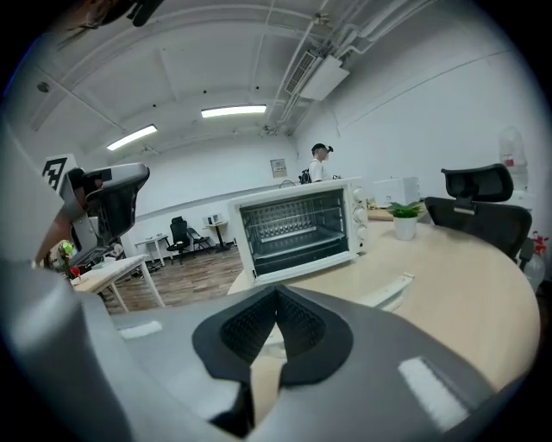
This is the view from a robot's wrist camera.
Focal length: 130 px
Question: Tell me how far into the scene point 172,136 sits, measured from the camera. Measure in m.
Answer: 2.532 meters

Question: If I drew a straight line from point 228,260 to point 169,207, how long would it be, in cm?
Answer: 239.7 centimeters

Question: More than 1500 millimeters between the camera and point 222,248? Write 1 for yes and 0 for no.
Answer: 1

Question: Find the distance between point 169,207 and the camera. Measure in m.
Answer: 3.099 meters

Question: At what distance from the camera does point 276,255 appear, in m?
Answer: 0.430 meters

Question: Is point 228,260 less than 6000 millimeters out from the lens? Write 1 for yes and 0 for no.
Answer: 1

